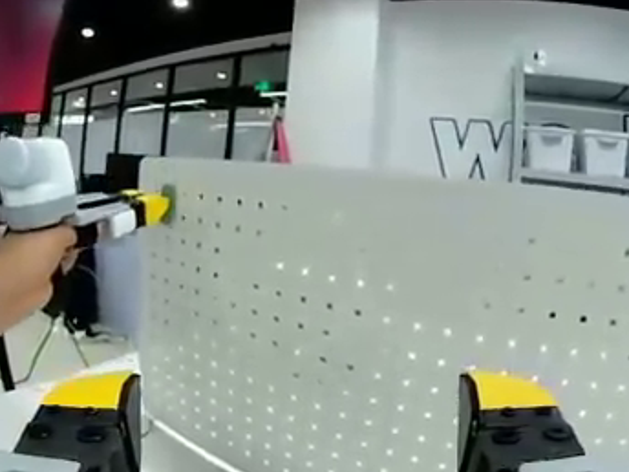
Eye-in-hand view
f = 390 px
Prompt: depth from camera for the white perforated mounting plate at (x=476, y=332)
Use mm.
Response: 268 millimetres

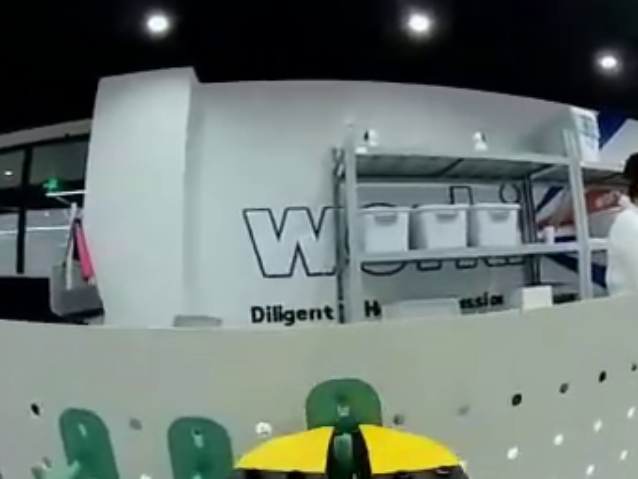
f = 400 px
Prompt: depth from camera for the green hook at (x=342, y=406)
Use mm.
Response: 123 millimetres

